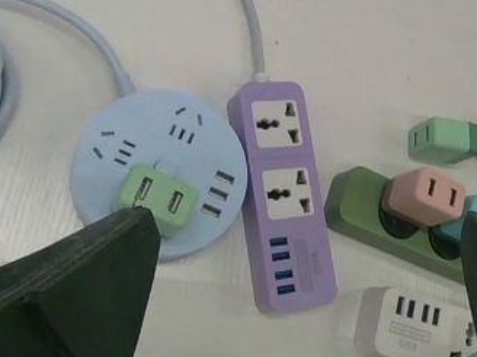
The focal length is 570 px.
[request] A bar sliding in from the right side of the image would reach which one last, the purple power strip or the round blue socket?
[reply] The round blue socket
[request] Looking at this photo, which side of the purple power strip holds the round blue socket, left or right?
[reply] Left
